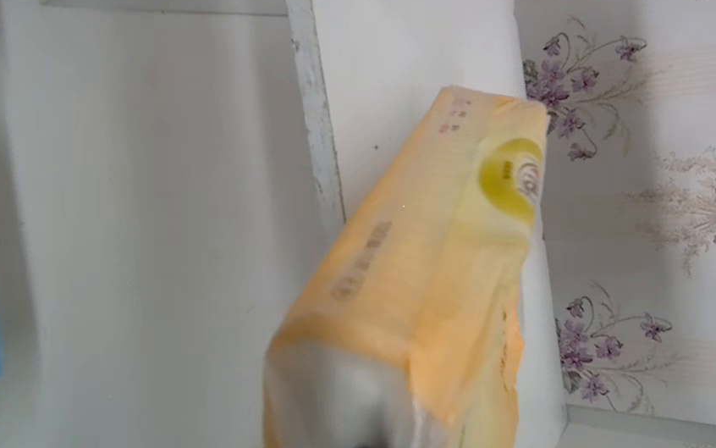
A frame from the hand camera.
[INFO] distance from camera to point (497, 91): 31 cm
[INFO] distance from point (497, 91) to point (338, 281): 23 cm
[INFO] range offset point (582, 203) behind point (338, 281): 44 cm
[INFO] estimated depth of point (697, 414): 51 cm
